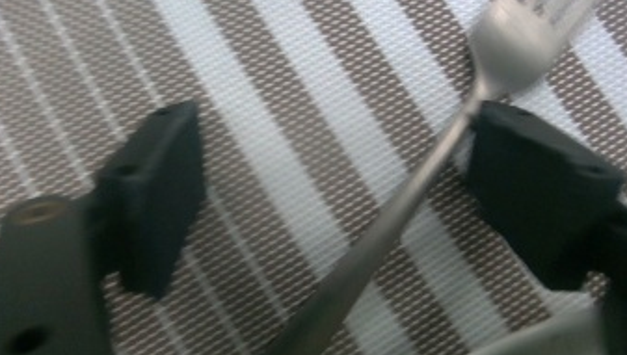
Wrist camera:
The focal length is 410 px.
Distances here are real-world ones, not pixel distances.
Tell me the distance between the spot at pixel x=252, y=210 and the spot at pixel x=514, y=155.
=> ~60 millimeters
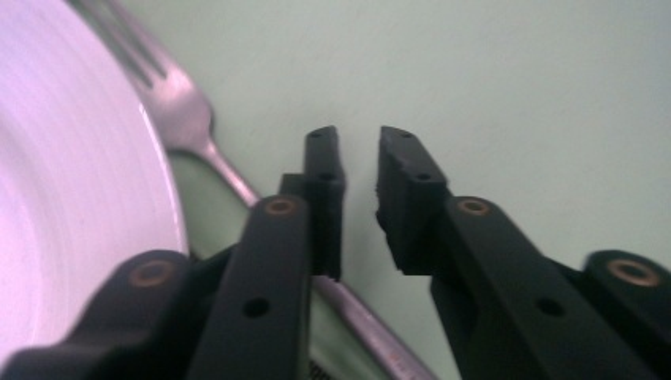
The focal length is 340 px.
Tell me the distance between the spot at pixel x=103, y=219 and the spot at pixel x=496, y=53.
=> ~158 millimeters
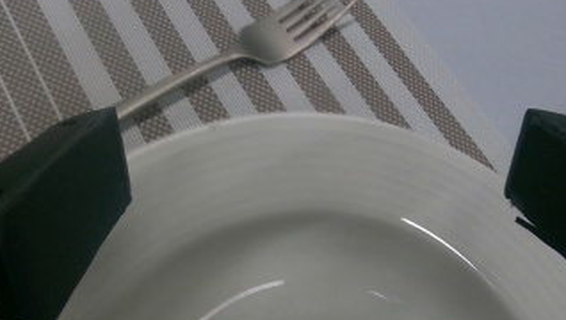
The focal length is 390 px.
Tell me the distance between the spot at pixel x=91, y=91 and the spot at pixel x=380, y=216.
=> ~118 millimeters
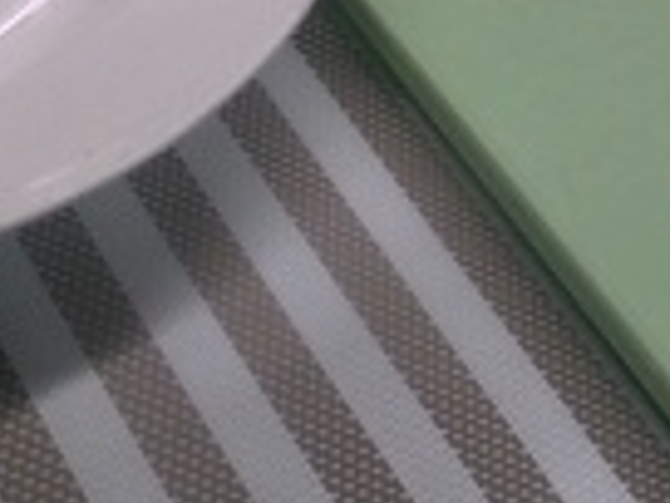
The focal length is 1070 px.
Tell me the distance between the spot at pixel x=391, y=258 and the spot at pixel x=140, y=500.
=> ~64 millimeters
